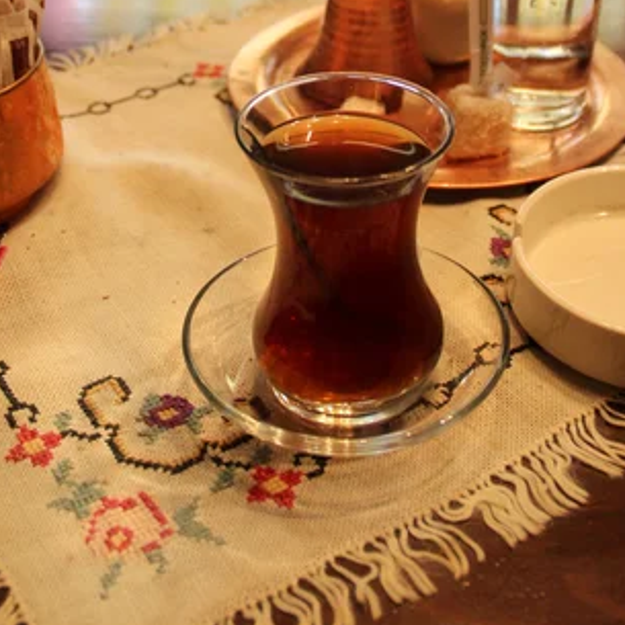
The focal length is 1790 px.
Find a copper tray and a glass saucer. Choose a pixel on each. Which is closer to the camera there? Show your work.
Copper tray: pixel (470, 173), depth ≈ 70.3 cm
Glass saucer: pixel (285, 429), depth ≈ 57.9 cm
Depths: 57.9 < 70.3
Closer to the camera: glass saucer
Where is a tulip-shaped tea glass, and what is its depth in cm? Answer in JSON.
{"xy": [347, 242], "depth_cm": 57.5}
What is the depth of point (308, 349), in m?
0.58
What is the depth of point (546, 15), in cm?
74.5
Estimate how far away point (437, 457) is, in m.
0.58
